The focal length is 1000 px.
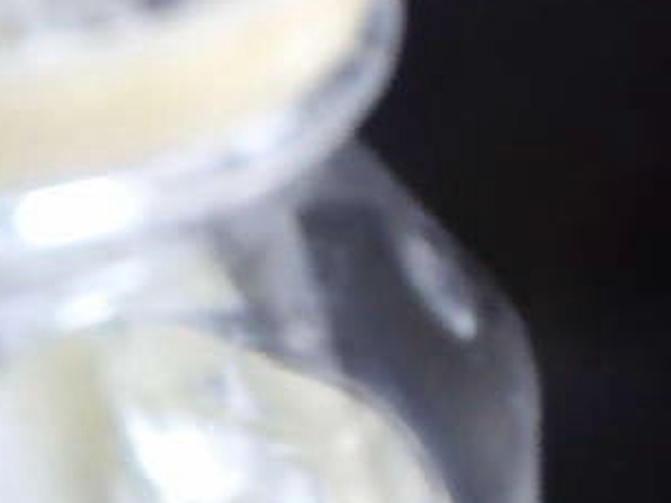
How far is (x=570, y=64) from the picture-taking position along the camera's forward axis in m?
0.204

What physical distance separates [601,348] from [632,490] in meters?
0.030

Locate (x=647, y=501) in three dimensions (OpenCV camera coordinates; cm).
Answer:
(6.3, 5.1, 21.3)

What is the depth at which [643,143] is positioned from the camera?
0.662ft

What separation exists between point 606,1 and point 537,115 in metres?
0.025

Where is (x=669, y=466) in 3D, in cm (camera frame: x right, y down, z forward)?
(6.7, 4.4, 21.0)

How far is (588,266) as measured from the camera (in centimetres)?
21.0

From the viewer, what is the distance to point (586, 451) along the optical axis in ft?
0.706

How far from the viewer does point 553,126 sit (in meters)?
0.208

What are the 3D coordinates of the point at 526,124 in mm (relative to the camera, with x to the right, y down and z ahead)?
(39, -26, 210)

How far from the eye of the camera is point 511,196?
0.213 m

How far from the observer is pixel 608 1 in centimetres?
20.0

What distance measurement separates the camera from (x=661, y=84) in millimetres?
199

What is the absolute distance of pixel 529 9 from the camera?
8.10 inches
